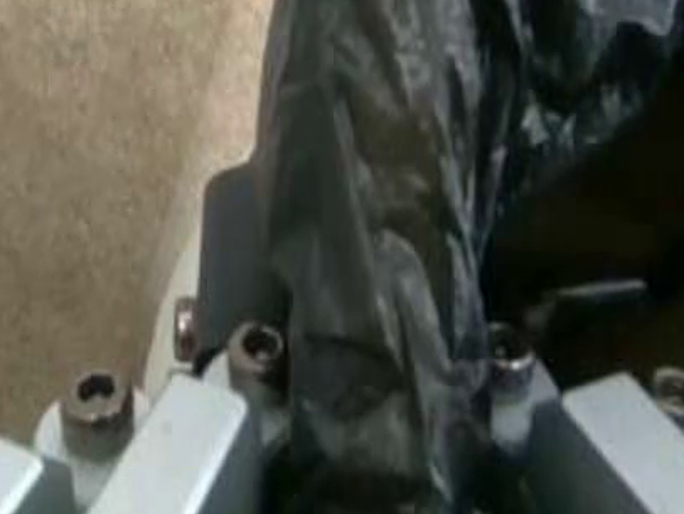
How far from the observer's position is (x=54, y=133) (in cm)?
41.3

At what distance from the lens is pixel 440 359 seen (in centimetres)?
10.0

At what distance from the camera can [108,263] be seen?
40.4cm

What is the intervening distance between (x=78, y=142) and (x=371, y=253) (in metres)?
0.348

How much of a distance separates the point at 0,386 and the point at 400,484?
31.4 cm

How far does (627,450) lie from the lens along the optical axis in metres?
0.091

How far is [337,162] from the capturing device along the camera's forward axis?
0.105 meters

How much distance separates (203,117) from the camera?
0.453 metres

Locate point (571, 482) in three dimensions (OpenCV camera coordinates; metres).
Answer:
(0.025, 0.018, 0.097)

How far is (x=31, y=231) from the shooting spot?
1.289ft

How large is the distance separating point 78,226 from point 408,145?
13.03 inches

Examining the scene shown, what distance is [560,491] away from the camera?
9.9cm

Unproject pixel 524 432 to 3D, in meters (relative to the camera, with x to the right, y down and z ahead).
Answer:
(0.022, 0.016, 0.107)

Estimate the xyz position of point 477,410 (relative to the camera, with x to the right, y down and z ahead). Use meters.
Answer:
(0.016, 0.014, 0.104)

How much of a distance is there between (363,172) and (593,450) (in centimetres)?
3.6

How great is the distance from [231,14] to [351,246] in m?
0.401

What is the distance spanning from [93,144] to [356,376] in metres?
0.351

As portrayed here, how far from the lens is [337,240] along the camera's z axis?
0.104 meters
